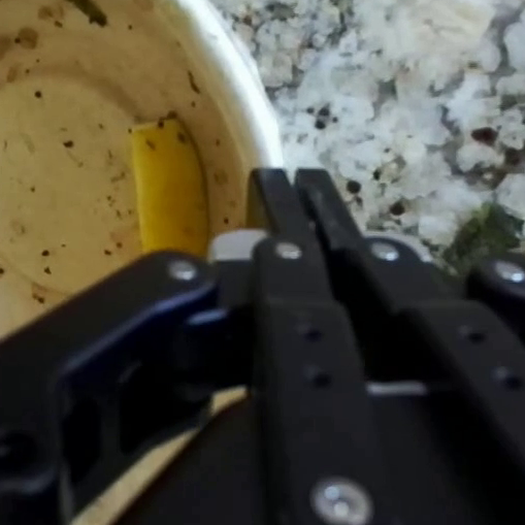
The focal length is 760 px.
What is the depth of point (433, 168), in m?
0.23
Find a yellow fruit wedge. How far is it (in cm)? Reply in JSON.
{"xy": [166, 161], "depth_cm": 21.9}
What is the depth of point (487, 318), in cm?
10.1
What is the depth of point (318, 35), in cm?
23.1
